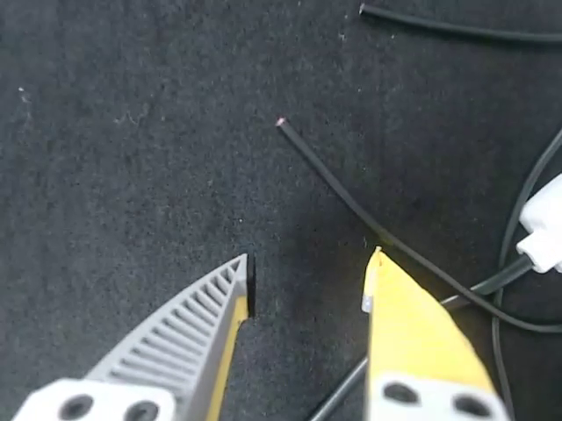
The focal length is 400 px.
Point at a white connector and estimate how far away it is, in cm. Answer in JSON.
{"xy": [546, 224], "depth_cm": 12.8}
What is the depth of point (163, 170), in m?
0.15
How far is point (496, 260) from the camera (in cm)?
14.2
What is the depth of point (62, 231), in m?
0.15
